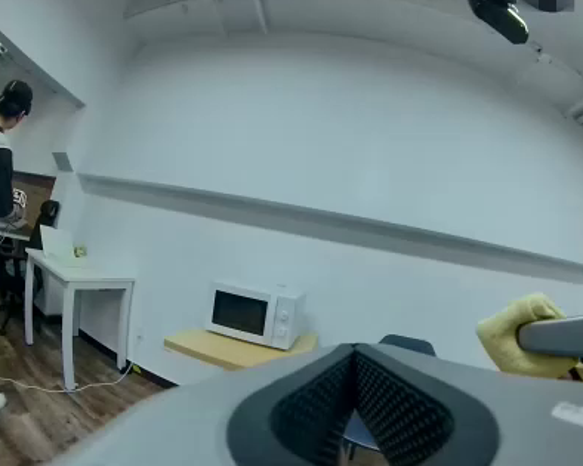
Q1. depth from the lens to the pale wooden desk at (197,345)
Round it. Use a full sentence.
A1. Relative to the camera, the pale wooden desk at (197,345) sits at a depth of 37 inches.

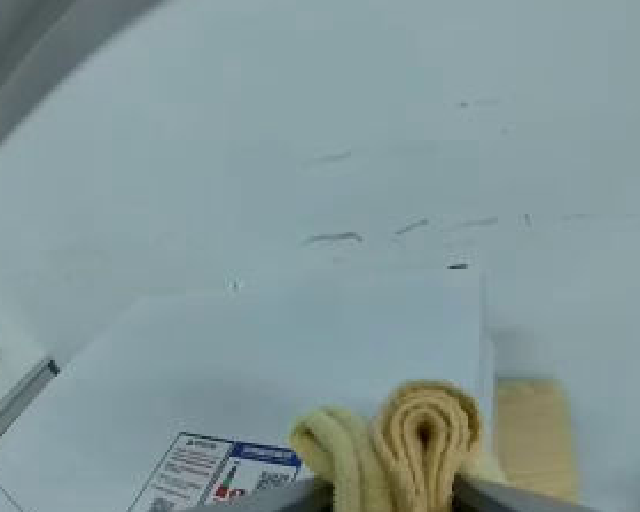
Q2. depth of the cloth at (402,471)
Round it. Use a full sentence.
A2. Relative to the camera, the cloth at (402,471) sits at a depth of 3 inches.

